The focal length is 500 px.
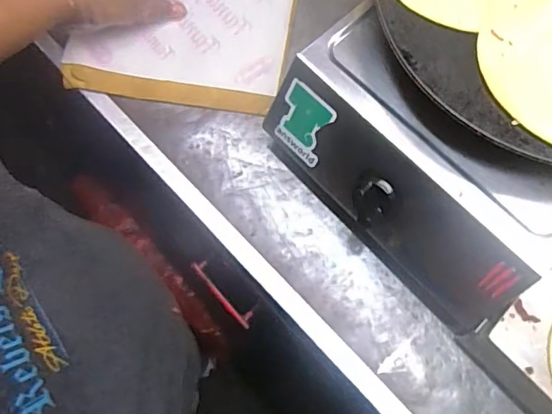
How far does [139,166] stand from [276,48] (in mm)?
452

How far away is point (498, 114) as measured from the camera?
1.226ft

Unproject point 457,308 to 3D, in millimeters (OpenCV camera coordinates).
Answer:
(160, 88, 442)

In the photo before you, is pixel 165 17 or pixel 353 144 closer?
pixel 353 144

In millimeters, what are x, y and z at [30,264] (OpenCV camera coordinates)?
(-152, 34, 322)

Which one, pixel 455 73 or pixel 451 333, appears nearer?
pixel 455 73

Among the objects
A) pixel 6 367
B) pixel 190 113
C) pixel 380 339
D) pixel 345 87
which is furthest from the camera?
pixel 190 113

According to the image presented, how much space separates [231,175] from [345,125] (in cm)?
15.4

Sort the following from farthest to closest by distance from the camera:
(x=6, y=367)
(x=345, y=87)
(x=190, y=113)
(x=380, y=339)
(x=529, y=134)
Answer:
1. (x=190, y=113)
2. (x=380, y=339)
3. (x=345, y=87)
4. (x=529, y=134)
5. (x=6, y=367)

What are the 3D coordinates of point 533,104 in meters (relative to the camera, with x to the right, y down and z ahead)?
(0.202, -0.081, 0.377)

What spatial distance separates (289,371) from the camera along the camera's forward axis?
1.385 meters

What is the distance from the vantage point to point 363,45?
432mm

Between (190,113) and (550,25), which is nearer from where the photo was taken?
(550,25)

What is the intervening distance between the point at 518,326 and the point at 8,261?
40.4 cm

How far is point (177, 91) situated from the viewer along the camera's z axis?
558 mm

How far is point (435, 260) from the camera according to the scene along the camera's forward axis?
0.434 m

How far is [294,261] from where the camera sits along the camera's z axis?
51.0 centimetres

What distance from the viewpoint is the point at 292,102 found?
46.4 cm

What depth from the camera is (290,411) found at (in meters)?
1.378

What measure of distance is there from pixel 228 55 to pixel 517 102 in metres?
0.323

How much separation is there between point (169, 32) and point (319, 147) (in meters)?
0.253

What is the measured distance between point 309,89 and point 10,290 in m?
0.283

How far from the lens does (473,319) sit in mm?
436
